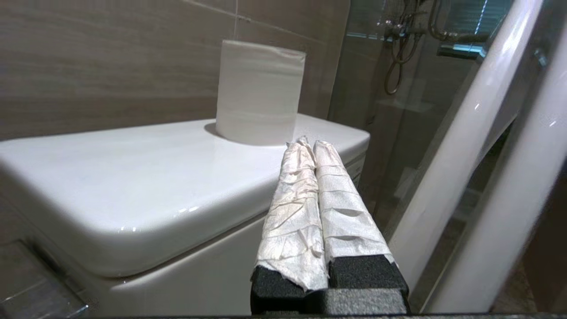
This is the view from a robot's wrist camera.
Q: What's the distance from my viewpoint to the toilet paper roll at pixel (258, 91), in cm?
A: 28.6 centimeters
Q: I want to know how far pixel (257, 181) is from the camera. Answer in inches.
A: 8.6 inches
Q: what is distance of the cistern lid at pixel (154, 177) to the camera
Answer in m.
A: 0.190 meters
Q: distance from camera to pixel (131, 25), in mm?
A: 329 millimeters
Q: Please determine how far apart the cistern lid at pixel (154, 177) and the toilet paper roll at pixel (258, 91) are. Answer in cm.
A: 13.9 centimeters
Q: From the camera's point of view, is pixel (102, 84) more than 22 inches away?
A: No
